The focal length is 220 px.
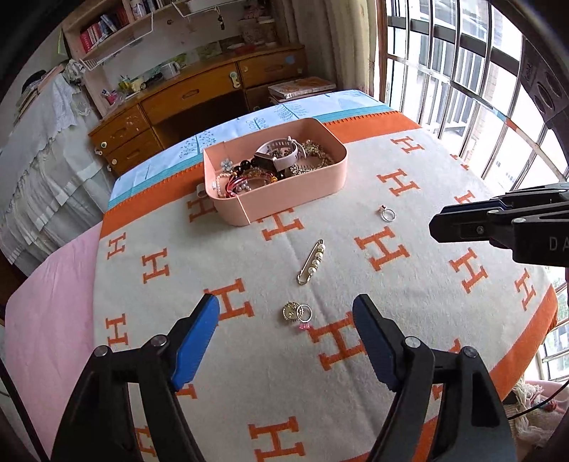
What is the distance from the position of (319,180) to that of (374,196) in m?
0.077

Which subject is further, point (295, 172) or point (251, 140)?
point (251, 140)

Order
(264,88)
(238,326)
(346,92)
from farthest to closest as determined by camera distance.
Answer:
1. (264,88)
2. (346,92)
3. (238,326)

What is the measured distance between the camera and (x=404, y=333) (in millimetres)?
169

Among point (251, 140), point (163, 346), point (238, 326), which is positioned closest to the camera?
point (163, 346)

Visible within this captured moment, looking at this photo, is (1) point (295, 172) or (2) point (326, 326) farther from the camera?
(1) point (295, 172)

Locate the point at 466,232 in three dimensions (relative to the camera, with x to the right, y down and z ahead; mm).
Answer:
(108, -5, 95)

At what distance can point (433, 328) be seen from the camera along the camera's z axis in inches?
6.43

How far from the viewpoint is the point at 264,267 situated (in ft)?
0.754

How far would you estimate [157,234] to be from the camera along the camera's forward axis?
0.928 feet

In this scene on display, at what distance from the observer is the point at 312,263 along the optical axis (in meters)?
0.218

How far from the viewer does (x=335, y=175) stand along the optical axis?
24.2 cm

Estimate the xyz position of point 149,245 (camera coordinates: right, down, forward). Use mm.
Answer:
(-193, 7, 274)

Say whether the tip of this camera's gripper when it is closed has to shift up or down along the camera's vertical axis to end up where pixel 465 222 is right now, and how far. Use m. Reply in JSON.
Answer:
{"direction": "up", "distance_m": 0.046}

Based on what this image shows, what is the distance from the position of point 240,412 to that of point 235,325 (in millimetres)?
90

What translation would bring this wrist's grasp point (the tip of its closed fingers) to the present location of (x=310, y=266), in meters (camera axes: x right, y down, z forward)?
(0.028, -0.009, 0.090)

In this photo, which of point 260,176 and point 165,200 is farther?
point 165,200

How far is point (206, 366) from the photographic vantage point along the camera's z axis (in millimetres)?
181

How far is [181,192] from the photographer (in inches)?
12.62

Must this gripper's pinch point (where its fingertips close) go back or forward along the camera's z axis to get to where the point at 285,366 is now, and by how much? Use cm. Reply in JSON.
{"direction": "forward", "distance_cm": 4.3}

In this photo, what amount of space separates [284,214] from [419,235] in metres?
0.165

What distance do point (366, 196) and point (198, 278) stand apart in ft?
0.740

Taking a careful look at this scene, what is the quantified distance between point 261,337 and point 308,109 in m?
0.437

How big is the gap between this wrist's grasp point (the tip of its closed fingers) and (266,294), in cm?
8.7

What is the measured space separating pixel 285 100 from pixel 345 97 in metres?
0.412

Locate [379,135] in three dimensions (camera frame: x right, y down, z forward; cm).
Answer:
(16.9, -18.4, 32.4)

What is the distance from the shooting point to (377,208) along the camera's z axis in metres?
0.246
